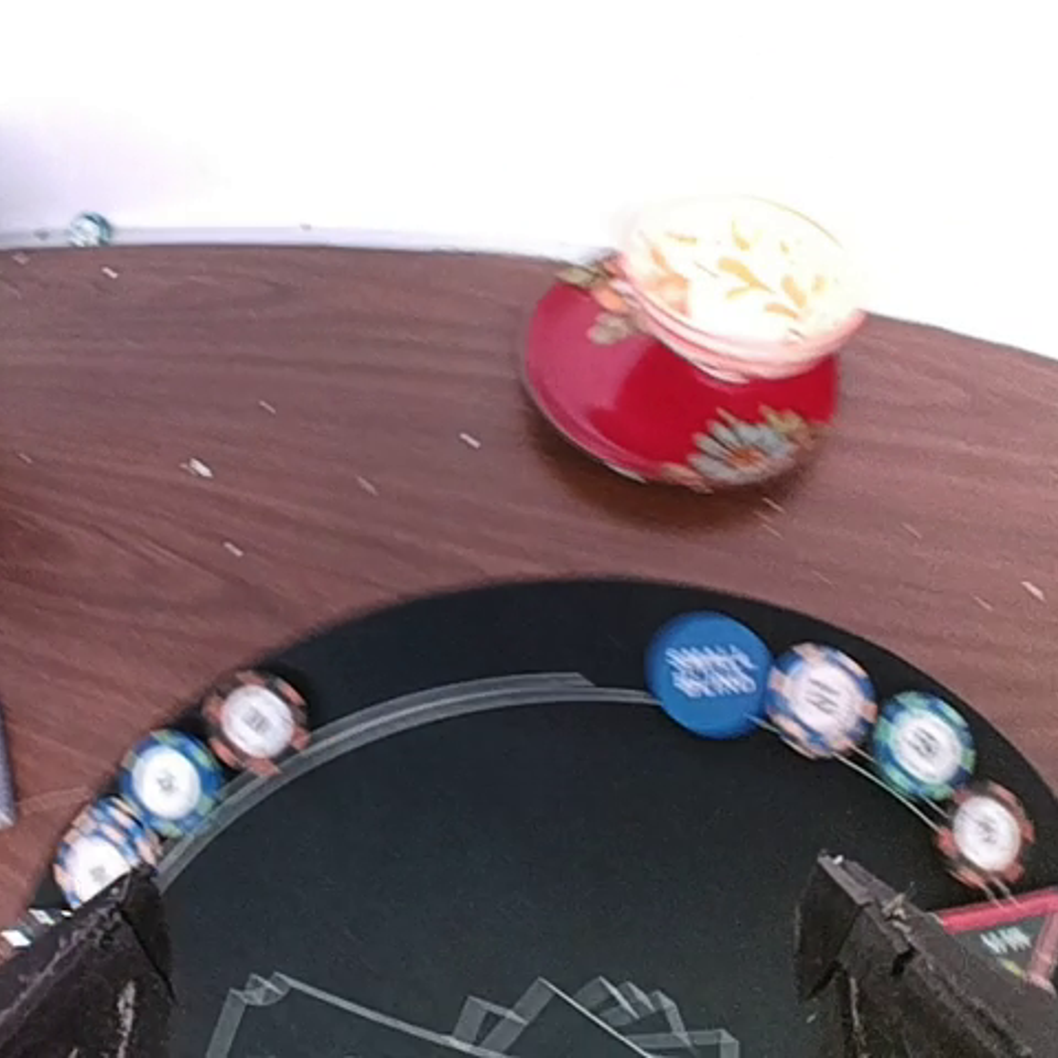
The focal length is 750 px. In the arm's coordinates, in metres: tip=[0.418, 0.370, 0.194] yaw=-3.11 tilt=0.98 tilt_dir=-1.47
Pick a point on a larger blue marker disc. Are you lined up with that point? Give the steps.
Larger blue marker disc: at (710, 671)
Going straight down, the gripper lands at: (544, 937)
Error right in the picture ≈ 0.069 m
Error up in the picture ≈ 0.097 m
Picture right, in the arm's axes = (cos(yaw), sin(yaw)) = (cos(-3.11), sin(-3.11)) = (-1.000, -0.032)
Picture up, in the arm's axes = (-sin(yaw), cos(yaw)) = (0.032, -1.000)
Move = error right × picture right + error up × picture up = 0.069 × (-1.000, -0.032) + 0.097 × (0.032, -1.000) = (-0.066, -0.099) m
Goal = tip + move = (0.418, 0.370) + (-0.066, -0.099) = (0.352, 0.271) m
Distance to move = √((-0.066)² + (-0.099)²) = 0.119 m
Lined up (within 0.02 m)? 0.119 ≥ 0.02, so no
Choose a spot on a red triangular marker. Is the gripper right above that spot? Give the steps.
Red triangular marker: at (1008, 926)
Going straight down, the gripper lands at: (544, 937)
Error right in the picture ≈ 0.180 m
Error up in the picture ≈ -0.024 m
Picture right, in the arm's axes = (cos(yaw), sin(yaw)) = (cos(-3.11), sin(-3.11)) = (-1.000, -0.032)
Picture up, in the arm's axes = (-sin(yaw), cos(yaw)) = (0.032, -1.000)
Move = error right × picture right + error up × picture up = 0.180 × (-1.000, -0.032) + (-0.024) × (0.032, -1.000) = (-0.181, 0.018) m
Goal = tip + move = (0.418, 0.370) + (-0.181, 0.018) = (0.237, 0.388) m
Distance to move = √((-0.181)² + 0.018²) = 0.182 m
Lined up (within 0.02 m)? 0.182 ≥ 0.02, so no
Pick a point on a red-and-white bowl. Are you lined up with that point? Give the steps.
Red-and-white bowl: at (739, 276)
Going straight down, the gripper lands at: (544, 937)
Error right in the picture ≈ 0.116 m
Error up in the picture ≈ 0.288 m
Picture right, in the arm's axes = (cos(yaw), sin(yaw)) = (cos(-3.11), sin(-3.11)) = (-1.000, -0.032)
Picture up, in the arm's axes = (-sin(yaw), cos(yaw)) = (0.032, -1.000)
Move = error right × picture right + error up × picture up = 0.116 × (-1.000, -0.032) + 0.288 × (0.032, -1.000) = (-0.107, -0.292) m
Goal = tip + move = (0.418, 0.370) + (-0.107, -0.292) = (0.311, 0.078) m
Distance to move = √((-0.107)² + (-0.292)²) = 0.311 m
Lined up (within 0.02 m)? 0.311 ≥ 0.02, so no
